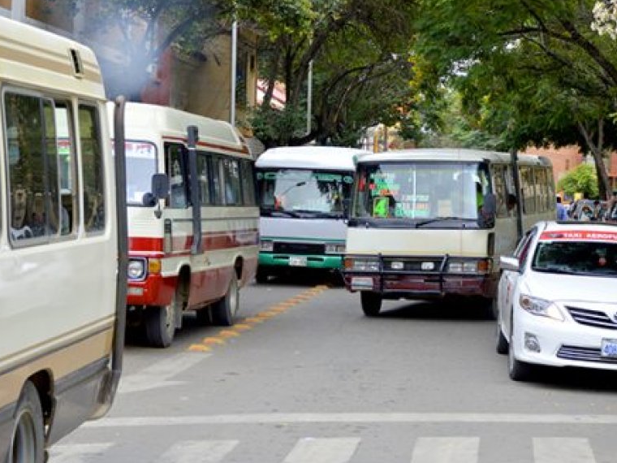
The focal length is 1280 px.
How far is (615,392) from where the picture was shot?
1244cm

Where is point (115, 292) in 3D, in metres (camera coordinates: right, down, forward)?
(-1.26, 0.40, 8.36)

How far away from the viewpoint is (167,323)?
48.9 ft

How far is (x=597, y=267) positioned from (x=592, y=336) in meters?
1.49

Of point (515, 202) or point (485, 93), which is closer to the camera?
point (515, 202)

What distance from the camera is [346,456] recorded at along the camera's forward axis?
9010 millimetres

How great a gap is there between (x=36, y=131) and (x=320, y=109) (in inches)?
1640

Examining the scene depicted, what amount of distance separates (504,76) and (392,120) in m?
27.3

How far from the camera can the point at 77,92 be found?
7.76 meters

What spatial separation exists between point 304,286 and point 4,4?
27.3 ft

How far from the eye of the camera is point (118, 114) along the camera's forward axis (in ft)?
27.7

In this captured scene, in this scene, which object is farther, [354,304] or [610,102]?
[610,102]

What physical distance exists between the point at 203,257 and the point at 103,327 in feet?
25.4

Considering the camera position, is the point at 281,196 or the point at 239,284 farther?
the point at 281,196

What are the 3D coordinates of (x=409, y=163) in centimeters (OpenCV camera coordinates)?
(154, -103, 1949)

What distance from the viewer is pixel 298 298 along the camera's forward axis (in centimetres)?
2326

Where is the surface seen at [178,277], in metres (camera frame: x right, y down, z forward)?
(-1.51, 0.53, 14.80)

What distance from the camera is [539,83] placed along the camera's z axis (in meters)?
29.2

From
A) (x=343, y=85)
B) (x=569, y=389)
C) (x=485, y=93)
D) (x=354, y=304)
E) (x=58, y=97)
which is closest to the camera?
(x=58, y=97)

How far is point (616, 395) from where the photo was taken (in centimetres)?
1223

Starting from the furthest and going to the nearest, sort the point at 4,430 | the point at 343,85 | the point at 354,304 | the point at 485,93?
the point at 343,85, the point at 485,93, the point at 354,304, the point at 4,430

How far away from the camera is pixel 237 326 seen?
17912 mm

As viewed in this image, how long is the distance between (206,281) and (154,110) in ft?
8.41
